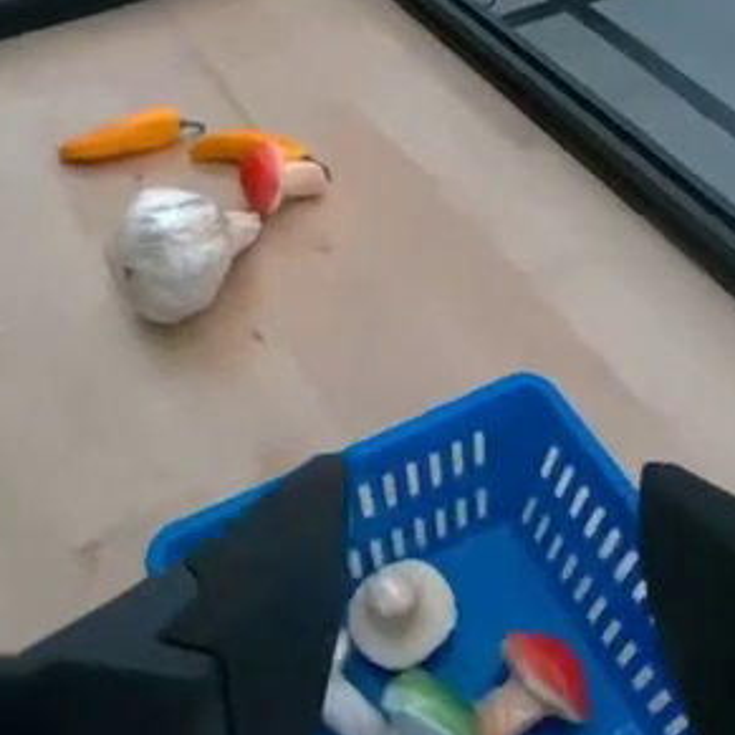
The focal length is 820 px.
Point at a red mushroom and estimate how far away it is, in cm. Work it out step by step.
Pixel: (541, 690)
Edge pixels: (491, 693), (587, 693)
Span in pixels = 587 - 491 = 96 px
Real span: about 2.6 cm
Depth = focal length * real span / span in pixels = 820 * 2.6 / 96 = 22.2 cm
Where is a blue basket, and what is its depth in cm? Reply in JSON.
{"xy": [491, 496], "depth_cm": 24.4}
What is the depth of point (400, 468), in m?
0.219
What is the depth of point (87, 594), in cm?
24.4
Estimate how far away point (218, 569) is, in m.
0.071
